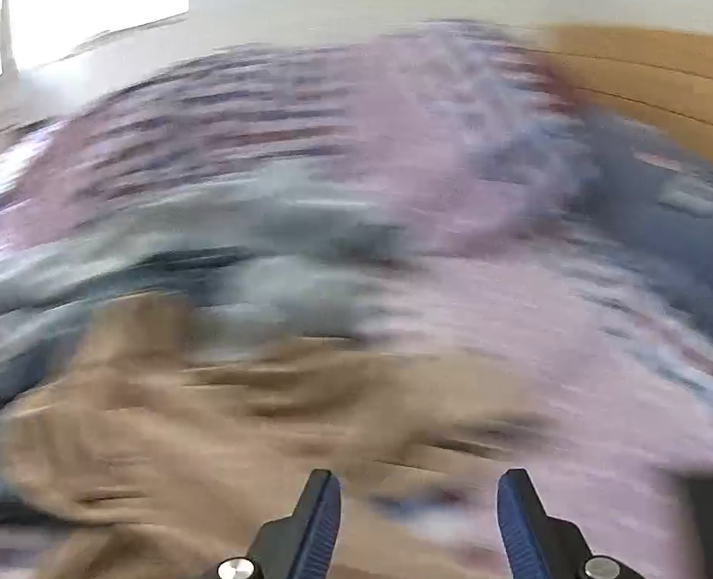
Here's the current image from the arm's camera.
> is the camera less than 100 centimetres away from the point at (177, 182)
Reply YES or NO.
YES
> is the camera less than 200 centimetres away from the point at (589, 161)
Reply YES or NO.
YES
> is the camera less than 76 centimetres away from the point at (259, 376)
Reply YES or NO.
YES
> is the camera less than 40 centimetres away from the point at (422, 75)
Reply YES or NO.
NO
